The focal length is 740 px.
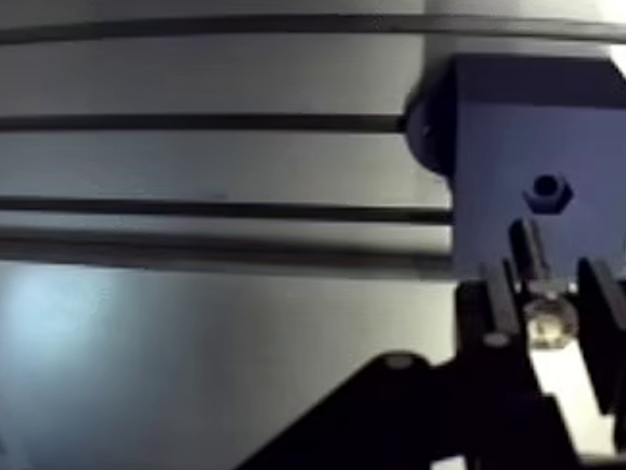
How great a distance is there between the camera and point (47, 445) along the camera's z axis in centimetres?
50.1

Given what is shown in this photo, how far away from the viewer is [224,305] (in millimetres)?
409

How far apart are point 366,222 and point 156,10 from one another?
0.500 feet

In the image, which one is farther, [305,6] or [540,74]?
[305,6]

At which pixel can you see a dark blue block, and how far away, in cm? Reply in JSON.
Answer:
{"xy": [542, 164], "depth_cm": 27.6}

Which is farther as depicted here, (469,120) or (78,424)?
(78,424)

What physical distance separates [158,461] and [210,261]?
0.172m

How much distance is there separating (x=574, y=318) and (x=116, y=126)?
283mm

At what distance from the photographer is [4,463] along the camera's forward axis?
0.522 metres

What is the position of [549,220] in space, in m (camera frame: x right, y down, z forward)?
(0.095, -0.006, 0.287)

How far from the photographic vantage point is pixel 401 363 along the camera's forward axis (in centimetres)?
12.9

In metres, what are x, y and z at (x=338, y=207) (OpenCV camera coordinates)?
(0.013, -0.015, 0.387)

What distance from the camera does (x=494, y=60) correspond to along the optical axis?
0.316 m

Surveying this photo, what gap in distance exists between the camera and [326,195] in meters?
0.378

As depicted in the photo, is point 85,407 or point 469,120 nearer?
point 469,120

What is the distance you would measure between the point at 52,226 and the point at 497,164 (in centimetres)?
26.6

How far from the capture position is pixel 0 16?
0.356 meters

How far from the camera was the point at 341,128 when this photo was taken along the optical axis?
14.20 inches

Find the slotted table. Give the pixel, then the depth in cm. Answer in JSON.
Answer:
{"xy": [83, 56], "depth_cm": 36.0}
